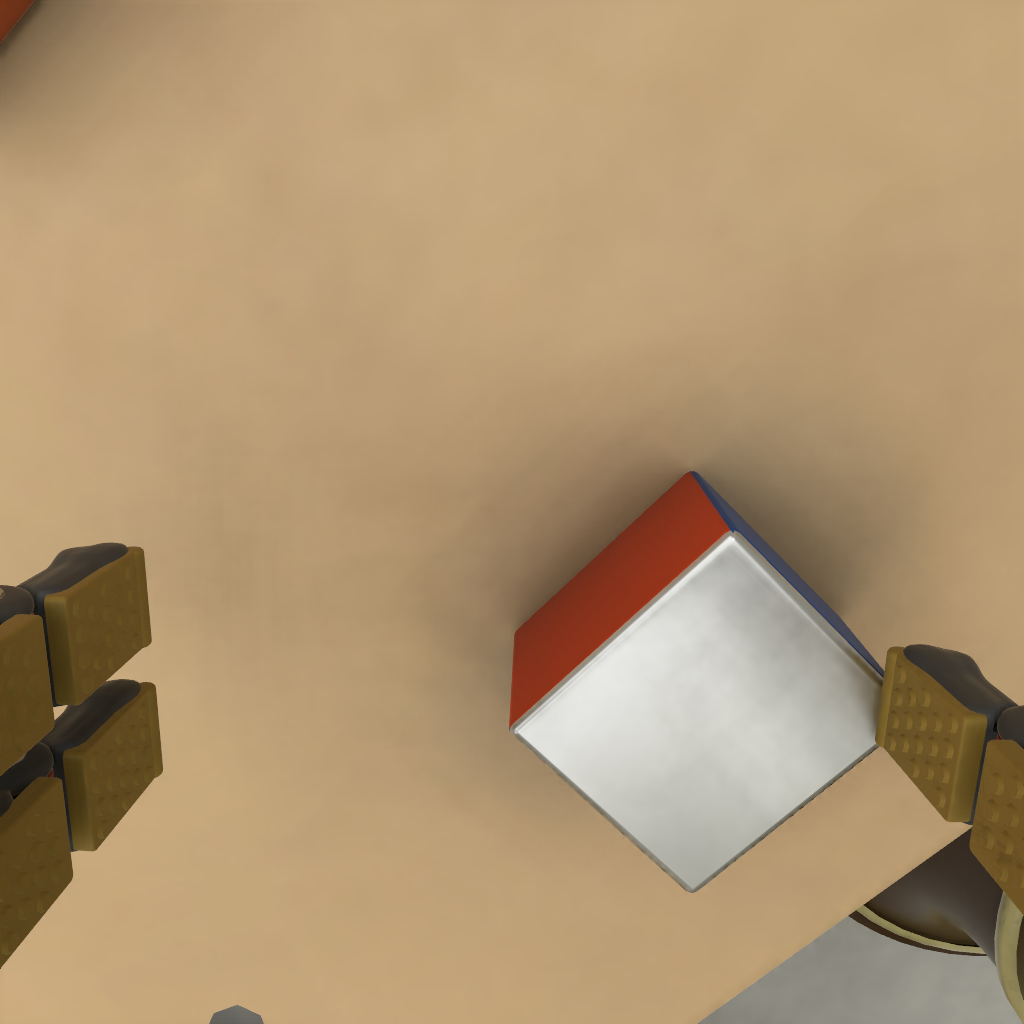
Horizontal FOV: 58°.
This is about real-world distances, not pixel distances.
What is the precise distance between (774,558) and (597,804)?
0.057m

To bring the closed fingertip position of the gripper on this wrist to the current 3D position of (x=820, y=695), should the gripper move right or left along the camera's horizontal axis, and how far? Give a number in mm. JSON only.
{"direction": "right", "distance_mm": 53}

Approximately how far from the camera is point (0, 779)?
13.5 cm

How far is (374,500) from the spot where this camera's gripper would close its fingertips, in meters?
0.057

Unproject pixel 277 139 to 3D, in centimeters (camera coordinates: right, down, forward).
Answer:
(-4.6, -7.3, 18.2)

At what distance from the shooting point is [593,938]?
231 millimetres

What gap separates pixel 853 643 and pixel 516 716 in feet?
0.204

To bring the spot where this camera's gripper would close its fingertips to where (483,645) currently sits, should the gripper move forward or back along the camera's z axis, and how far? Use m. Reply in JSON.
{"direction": "forward", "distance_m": 0.044}

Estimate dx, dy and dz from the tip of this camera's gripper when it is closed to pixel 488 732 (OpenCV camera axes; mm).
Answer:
(-7, 23, 50)

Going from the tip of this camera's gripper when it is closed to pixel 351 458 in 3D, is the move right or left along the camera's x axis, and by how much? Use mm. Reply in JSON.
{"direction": "left", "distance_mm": 36}

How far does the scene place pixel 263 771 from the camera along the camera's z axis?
8.69 inches

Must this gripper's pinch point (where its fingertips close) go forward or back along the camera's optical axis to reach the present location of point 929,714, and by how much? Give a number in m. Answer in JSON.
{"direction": "back", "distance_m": 0.021}

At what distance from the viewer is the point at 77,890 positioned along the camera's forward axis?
0.759 feet

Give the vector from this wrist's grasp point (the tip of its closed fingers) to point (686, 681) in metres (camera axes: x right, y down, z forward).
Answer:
(0.029, 0.001, -0.004)

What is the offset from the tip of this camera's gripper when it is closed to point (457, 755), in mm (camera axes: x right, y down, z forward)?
(-14, 28, 52)

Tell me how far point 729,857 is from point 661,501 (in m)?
0.071

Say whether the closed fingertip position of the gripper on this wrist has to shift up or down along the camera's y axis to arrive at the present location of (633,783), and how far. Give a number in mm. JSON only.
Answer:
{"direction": "down", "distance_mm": 20}

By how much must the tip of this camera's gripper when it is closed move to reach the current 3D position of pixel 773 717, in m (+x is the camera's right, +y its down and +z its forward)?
(0.045, 0.007, -0.003)

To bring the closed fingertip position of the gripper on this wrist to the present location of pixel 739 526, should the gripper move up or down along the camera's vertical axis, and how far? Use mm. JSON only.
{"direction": "up", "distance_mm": 26}

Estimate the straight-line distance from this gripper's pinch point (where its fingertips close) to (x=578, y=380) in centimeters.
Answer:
6.4
